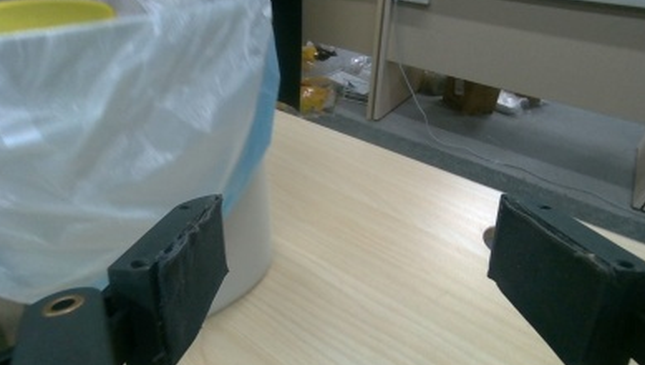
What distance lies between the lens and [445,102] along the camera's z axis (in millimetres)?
2050

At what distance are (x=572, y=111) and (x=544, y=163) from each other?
0.617 meters

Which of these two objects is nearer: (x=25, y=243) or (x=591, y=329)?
(x=591, y=329)

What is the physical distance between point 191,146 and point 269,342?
0.594 ft

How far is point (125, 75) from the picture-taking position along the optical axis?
16.2 centimetres

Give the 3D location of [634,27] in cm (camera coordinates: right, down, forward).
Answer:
(97.9, -48.7, 112.6)

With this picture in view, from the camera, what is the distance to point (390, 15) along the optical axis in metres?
1.561

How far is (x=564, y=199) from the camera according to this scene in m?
1.418

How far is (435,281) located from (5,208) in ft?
1.034

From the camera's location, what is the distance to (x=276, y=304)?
317mm

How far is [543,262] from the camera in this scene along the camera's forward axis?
75mm

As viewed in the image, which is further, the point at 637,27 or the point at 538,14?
the point at 538,14

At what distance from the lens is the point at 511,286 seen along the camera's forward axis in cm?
8.5

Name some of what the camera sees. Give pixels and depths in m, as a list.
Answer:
- bag (98, 121): 0.162 m

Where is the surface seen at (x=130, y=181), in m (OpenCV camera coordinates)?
(-0.096, 0.000, 0.180)

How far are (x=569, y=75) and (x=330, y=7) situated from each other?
3.559 feet

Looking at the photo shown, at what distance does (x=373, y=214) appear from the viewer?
0.407 m

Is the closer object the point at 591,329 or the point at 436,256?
the point at 591,329
